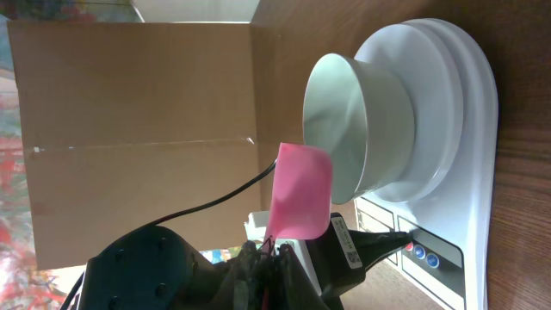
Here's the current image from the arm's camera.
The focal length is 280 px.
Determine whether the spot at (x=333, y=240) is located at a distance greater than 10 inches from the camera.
No
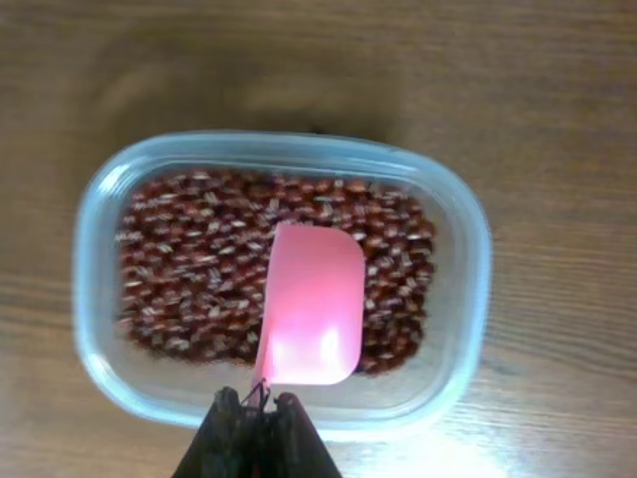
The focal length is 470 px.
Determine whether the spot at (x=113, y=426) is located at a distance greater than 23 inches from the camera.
No
